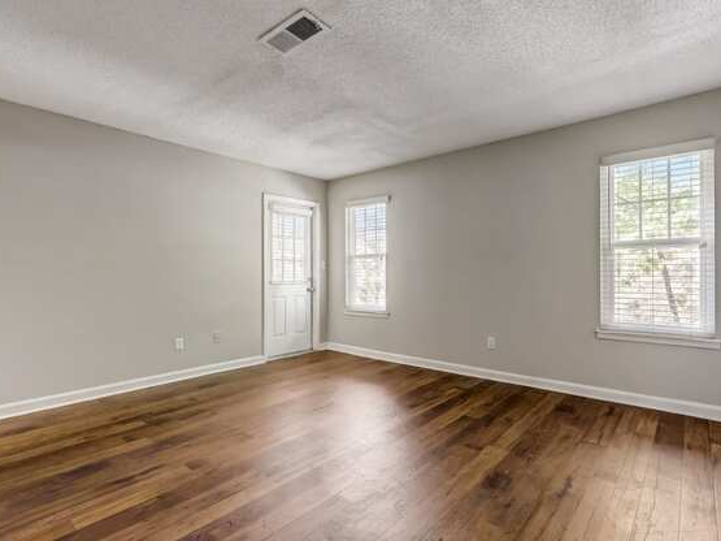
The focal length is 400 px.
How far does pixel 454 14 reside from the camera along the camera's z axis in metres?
2.18

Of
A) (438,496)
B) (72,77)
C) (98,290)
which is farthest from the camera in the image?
(98,290)

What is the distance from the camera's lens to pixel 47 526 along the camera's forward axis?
6.20 feet

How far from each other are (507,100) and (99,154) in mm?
3796

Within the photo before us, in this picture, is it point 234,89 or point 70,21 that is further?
point 234,89

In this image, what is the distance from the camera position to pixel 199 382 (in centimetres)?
428

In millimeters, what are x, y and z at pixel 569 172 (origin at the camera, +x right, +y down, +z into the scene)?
(2029, -949, 3768)

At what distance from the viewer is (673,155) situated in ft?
10.4

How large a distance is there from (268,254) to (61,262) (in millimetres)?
2211

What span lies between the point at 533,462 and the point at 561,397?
1479 millimetres

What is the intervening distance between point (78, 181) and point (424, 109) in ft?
10.6

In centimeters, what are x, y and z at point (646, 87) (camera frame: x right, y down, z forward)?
(223, -142, 302)

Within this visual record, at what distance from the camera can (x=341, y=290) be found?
593 centimetres

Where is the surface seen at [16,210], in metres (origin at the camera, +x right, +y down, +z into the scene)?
(-2.89, -0.51, 3.43)

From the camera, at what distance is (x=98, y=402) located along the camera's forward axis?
3.68m

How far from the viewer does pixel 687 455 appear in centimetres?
247

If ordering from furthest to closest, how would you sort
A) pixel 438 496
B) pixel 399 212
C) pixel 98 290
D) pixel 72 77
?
1. pixel 399 212
2. pixel 98 290
3. pixel 72 77
4. pixel 438 496

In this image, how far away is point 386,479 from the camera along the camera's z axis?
7.38 feet

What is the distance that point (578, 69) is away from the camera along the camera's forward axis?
277 cm

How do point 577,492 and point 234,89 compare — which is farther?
point 234,89

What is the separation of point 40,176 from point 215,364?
2500 mm

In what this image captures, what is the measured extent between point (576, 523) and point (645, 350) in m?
2.15

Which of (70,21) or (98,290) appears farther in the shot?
(98,290)
